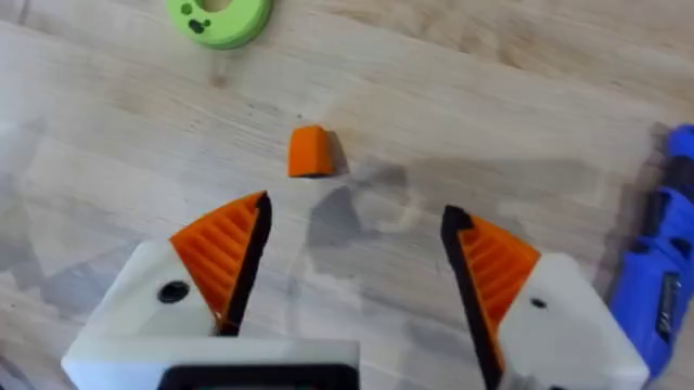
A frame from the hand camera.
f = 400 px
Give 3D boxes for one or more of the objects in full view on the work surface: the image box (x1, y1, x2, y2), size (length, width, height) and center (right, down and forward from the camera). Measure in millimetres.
- orange block: [288, 126, 335, 178], [38, 29, 66], [-27, -33, 314] mm

